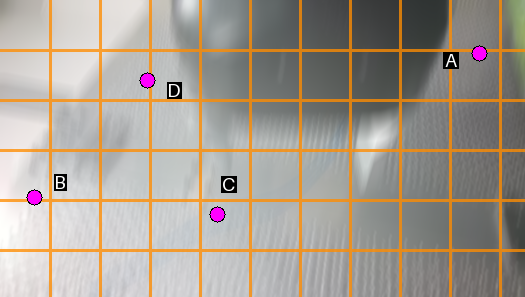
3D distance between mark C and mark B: 258mm.
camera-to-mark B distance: 529mm.
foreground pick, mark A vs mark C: Mark C.
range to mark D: 696mm.
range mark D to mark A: 673mm.
